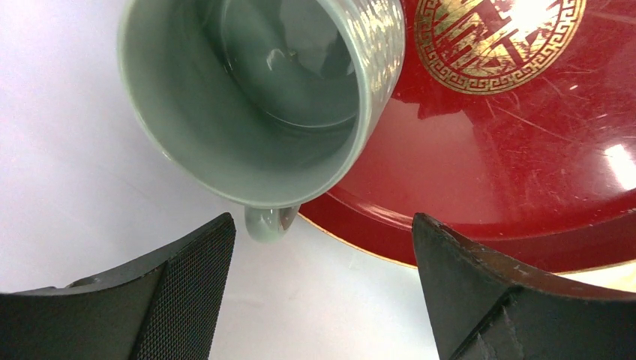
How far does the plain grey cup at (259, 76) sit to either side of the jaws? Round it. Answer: Something like 4 cm left.
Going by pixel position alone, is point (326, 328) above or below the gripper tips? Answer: In the image, point (326, 328) is below the gripper tips.
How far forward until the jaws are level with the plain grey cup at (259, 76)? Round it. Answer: Estimated 8 cm.
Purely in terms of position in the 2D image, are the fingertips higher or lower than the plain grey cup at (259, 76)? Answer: The fingertips are lower in the 2D image.
